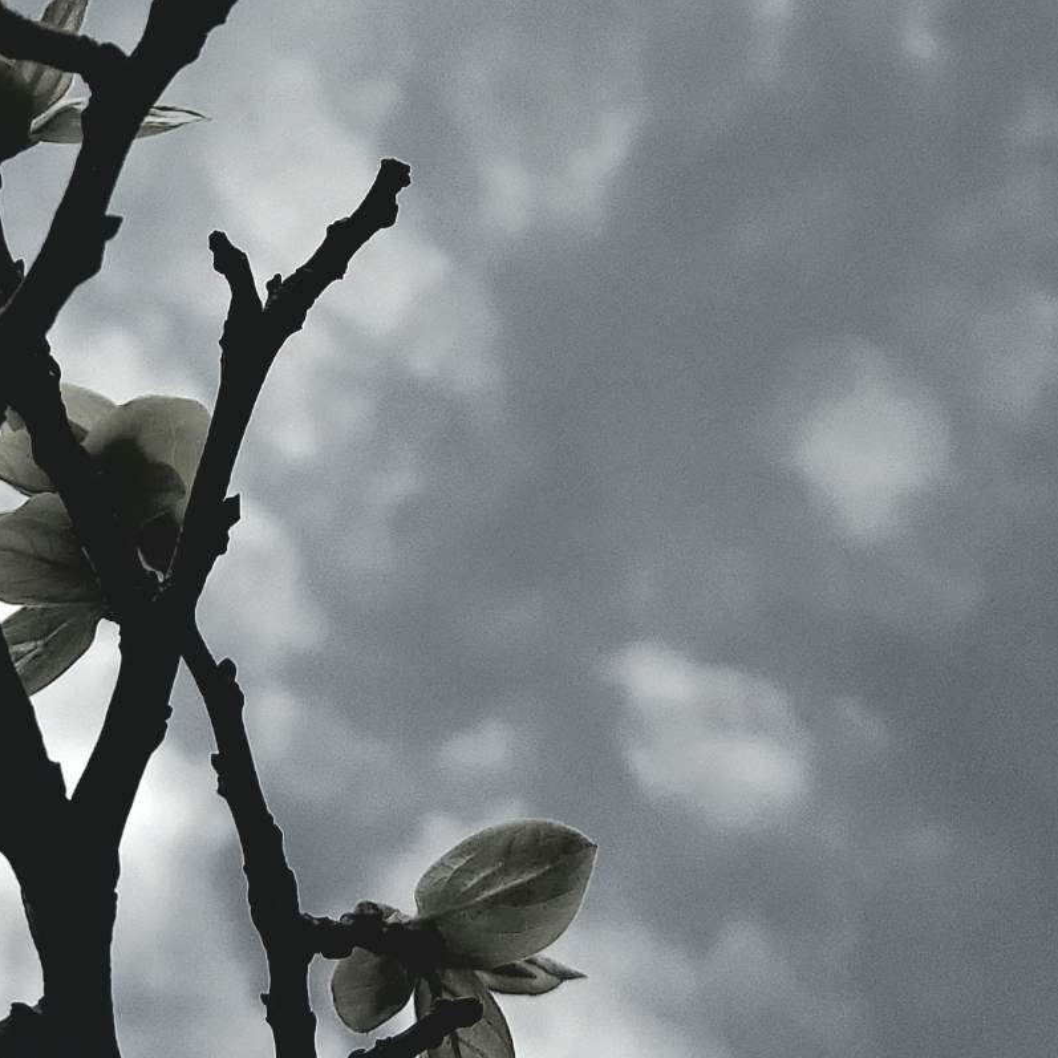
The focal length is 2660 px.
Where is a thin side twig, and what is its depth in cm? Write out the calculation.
Position in the image: (211, 495)
Edge pixels: (92, 827), (385, 158)
Size in the image = √((385 − 92)² + (827 − 158)²) = 730 px
Actual size ≈ 9.9 cm
Depth = focal length × actual size / size in the image = 2660 × 9.9 / 730 = 36.1 cm
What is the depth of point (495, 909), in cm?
37.6
